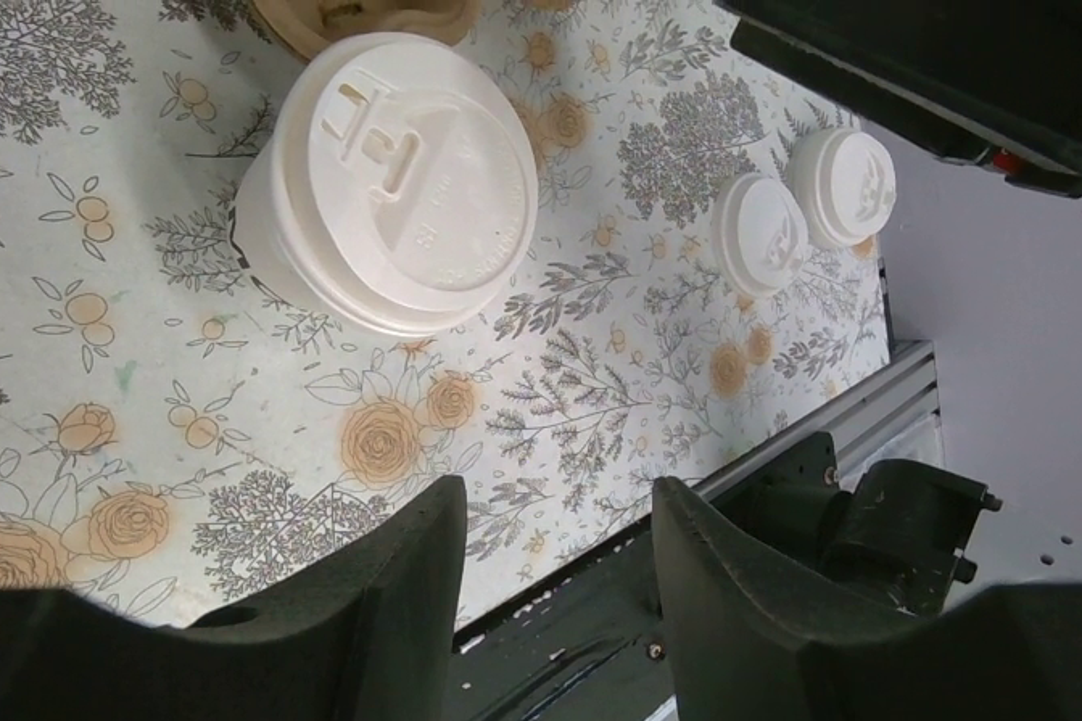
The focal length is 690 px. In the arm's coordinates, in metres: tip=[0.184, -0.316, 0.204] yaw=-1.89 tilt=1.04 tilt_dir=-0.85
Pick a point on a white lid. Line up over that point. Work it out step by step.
White lid: at (760, 232)
Spot straight below the gripper: (274, 426)
Gap right in the picture ≈ 0.323 m
Gap up in the picture ≈ 0.121 m
Picture right, in the arm's axes = (cos(yaw), sin(yaw)) = (cos(-1.89), sin(-1.89)) = (-0.314, -0.949)
Picture up, in the arm's axes = (-sin(yaw), cos(yaw)) = (0.949, -0.314)
Move = gap right × picture right + gap up × picture up = 0.323 × (-0.314, -0.949) + 0.121 × (0.949, -0.314) = (0.013, -0.345) m
Target = tip + move = (0.184, -0.316) + (0.013, -0.345) = (0.197, -0.661) m
Length of the move = √(0.013² + (-0.345)²) = 0.345 m
Lined up before moving (within 0.02 m)? 0.345 ≥ 0.02, so no
